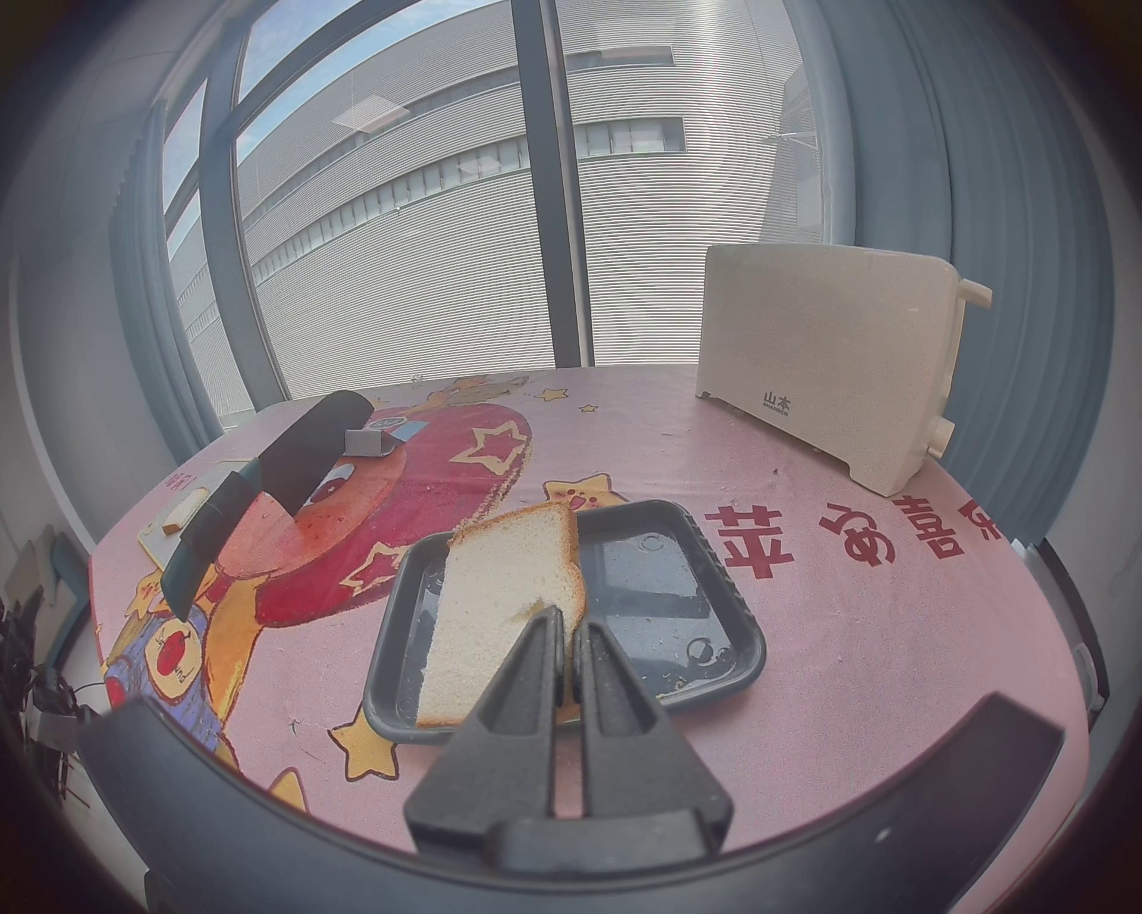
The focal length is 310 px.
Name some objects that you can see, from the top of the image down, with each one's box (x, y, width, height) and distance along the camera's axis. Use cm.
- small gray box: [344, 428, 54, 29]; 27.7 cm
- dark gray plastic tray: [363, 500, 403, 244]; 14.6 cm

